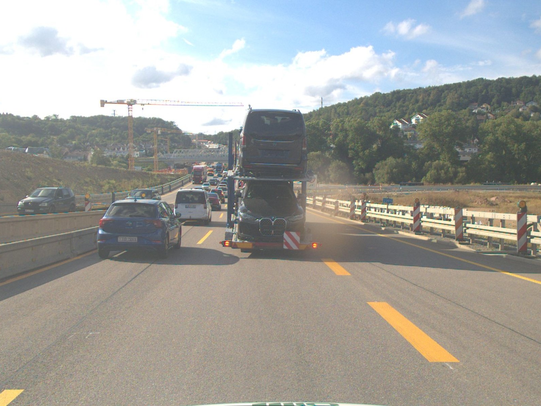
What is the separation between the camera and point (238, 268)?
12.2m

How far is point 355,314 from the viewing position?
744 centimetres

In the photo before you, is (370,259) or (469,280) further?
(370,259)

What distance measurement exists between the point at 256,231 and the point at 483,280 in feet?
18.6

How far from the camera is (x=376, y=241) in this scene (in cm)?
1977

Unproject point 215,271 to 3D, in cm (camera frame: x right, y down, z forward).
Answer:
(-116, 139, 1160)

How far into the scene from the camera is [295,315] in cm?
722

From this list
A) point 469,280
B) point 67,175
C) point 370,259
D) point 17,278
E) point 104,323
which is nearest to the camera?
point 104,323

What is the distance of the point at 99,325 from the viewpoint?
6.58m

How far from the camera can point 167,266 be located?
1242cm

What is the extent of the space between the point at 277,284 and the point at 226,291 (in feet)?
3.82

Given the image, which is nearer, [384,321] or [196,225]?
[384,321]

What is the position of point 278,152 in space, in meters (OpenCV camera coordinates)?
(0.20, -1.29, 14.58)

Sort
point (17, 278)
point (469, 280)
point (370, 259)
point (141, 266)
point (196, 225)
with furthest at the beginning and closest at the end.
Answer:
point (196, 225)
point (370, 259)
point (141, 266)
point (469, 280)
point (17, 278)

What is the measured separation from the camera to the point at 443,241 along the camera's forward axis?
19.8m

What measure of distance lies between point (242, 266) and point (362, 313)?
5.34 metres

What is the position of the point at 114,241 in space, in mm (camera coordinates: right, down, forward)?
(-3615, 838, 12629)

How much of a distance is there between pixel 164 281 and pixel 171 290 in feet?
3.06

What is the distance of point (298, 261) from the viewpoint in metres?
13.5

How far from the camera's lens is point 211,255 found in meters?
14.7

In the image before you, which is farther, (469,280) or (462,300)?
(469,280)

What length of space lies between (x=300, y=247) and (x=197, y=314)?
6.83 meters

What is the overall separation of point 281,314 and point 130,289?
3136 millimetres
